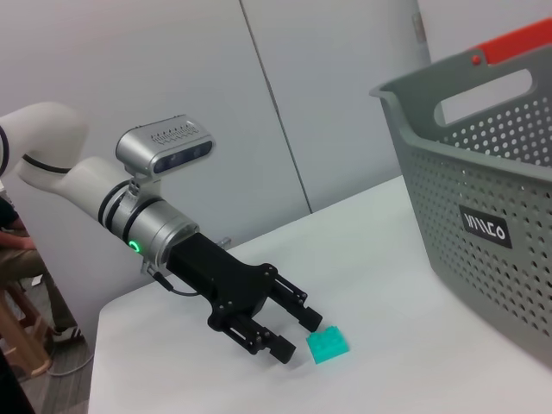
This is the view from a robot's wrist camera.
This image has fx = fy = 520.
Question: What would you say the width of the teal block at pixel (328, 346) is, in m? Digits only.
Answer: 0.033

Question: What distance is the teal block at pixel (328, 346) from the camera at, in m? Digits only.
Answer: 0.472

